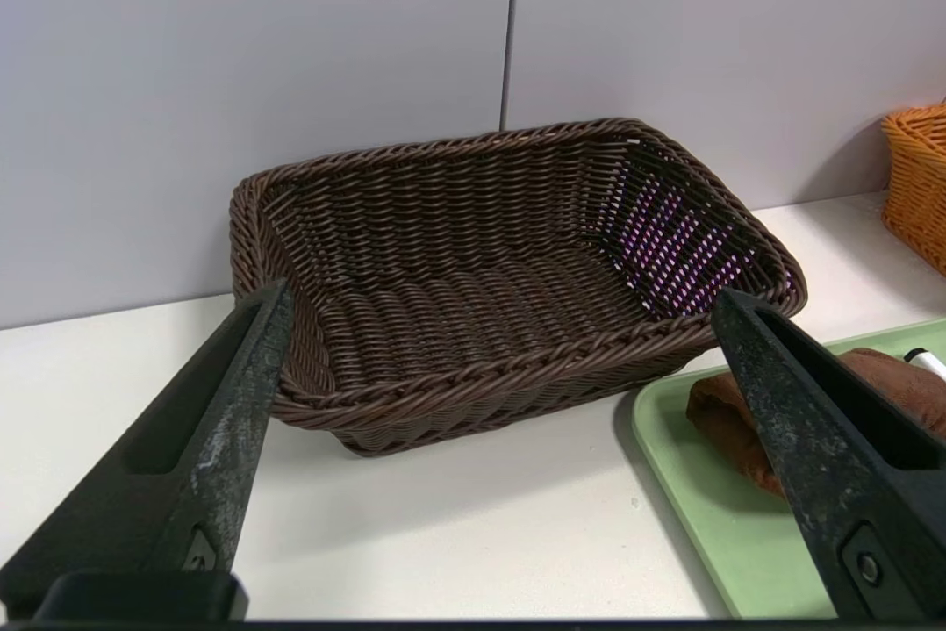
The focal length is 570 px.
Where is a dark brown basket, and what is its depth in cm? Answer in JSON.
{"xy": [512, 262], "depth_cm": 43.9}
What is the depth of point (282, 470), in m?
0.329
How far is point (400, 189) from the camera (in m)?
0.382
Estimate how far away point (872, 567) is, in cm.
7.7
